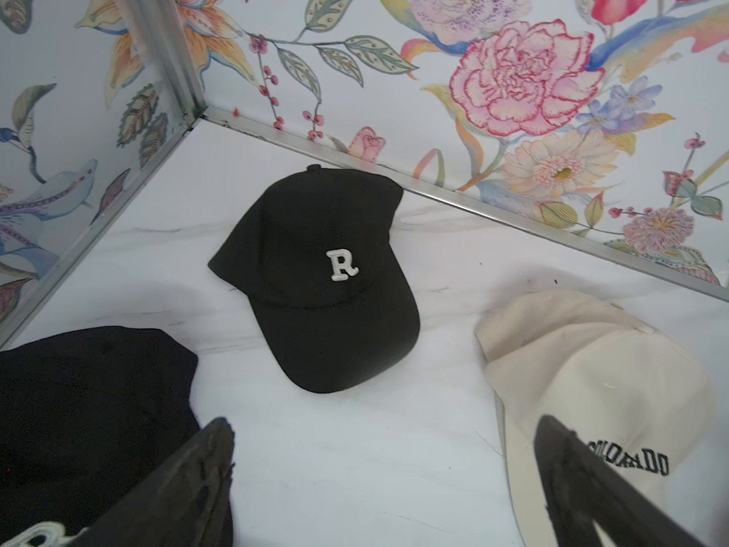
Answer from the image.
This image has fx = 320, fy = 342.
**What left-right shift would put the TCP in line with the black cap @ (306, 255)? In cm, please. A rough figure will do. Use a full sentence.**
I need to move sideways to line up with the black cap @ (306, 255), and the move is 8 centimetres left.

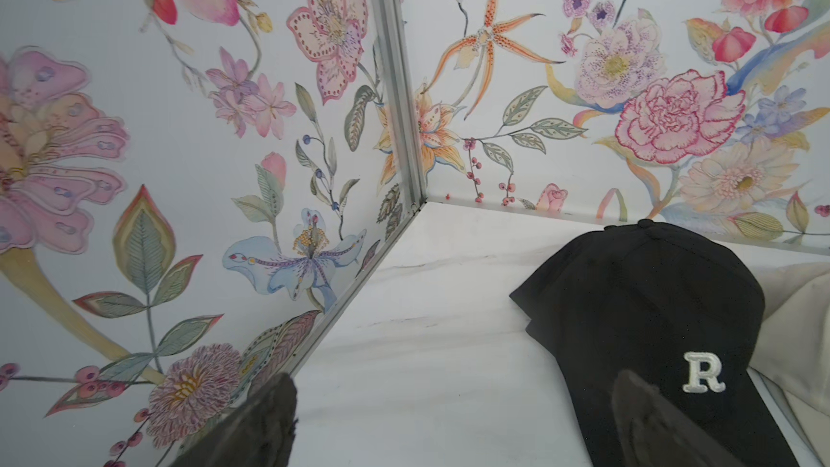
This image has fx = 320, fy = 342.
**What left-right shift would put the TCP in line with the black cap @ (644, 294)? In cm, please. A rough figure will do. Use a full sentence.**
I need to move sideways to line up with the black cap @ (644, 294), and the move is 16 centimetres right.

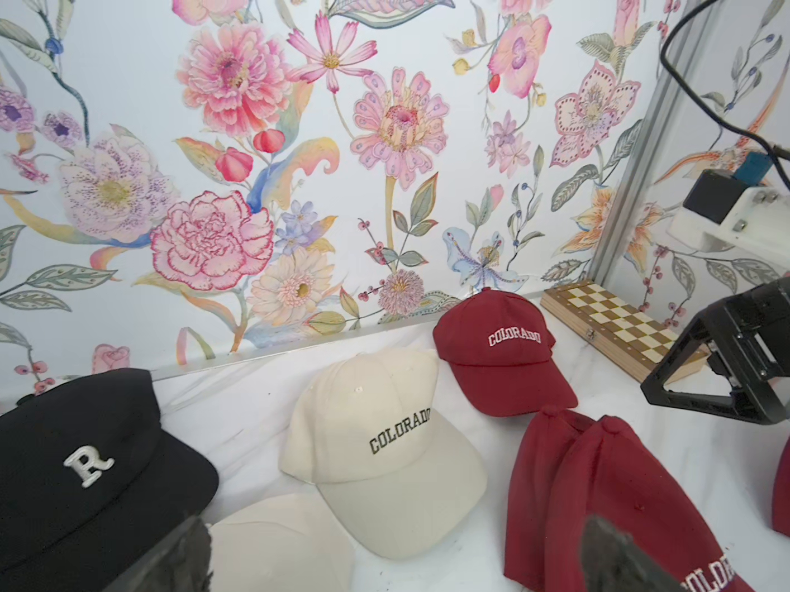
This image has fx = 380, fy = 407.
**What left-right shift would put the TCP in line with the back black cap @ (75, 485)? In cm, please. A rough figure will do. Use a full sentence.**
I need to move sideways to line up with the back black cap @ (75, 485), and the move is 29 centimetres left.

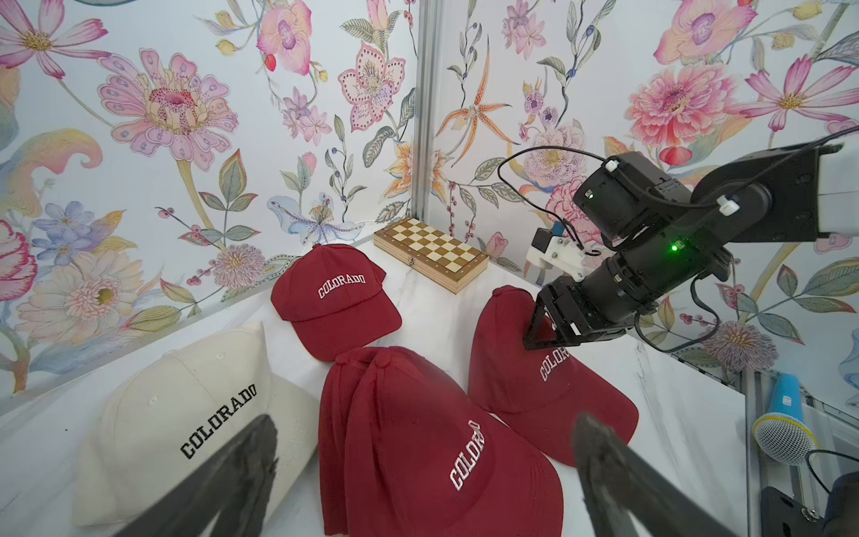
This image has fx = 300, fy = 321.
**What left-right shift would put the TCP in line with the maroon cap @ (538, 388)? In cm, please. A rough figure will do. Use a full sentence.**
I need to move sideways to line up with the maroon cap @ (538, 388), and the move is 14 centimetres right.

